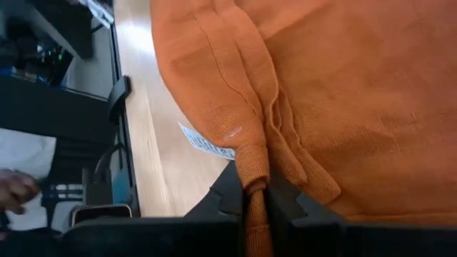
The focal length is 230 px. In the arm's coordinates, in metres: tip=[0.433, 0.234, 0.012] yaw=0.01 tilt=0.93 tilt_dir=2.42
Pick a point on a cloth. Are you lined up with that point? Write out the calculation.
Cloth: pixel (251, 160)
Spot straight below the gripper: (275, 169)
Gap right in the image: about 0.014 m (measured in the arm's xy plane; from this camera angle, the point appears left of the landing spot)
Gap up in the image: about 0.002 m
Image right, in the arm's axes = (cos(yaw), sin(yaw)) = (cos(0.01), sin(0.01)) = (1.000, 0.010)
Image up, in the arm's axes = (-sin(yaw), cos(yaw)) = (-0.010, 1.000)
Move = gap right * image right + gap up * image up = 0.014 * (1.000, 0.010) + 0.002 * (-0.010, 1.000) = (0.014, 0.002) m
Goal = tip + move = (0.433, 0.234) + (0.014, 0.002) = (0.447, 0.236) m
Distance to move = sqrt(0.014^2 + 0.002^2) = 0.014 m
Lined up (within 0.02 m)? 0.014 < 0.02, so yes
